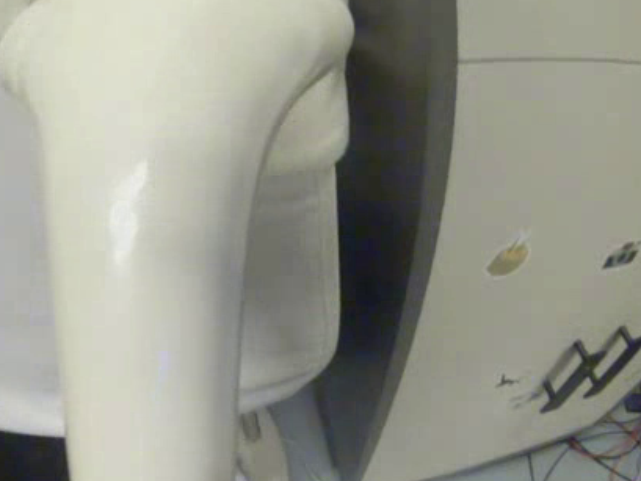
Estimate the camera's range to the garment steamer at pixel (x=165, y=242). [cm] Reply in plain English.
Roughly 8.6 cm from the viewpoint.
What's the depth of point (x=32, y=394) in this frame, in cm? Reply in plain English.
Depth: 25.2 cm.
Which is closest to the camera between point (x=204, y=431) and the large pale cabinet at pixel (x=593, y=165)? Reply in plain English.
It looks like point (x=204, y=431) is nearer.
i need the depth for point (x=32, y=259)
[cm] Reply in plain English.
Approximately 20.6 cm.
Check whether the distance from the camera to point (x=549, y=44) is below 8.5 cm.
no
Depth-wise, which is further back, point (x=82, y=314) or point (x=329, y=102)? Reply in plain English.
That's point (x=329, y=102).
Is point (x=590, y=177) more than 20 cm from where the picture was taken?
yes
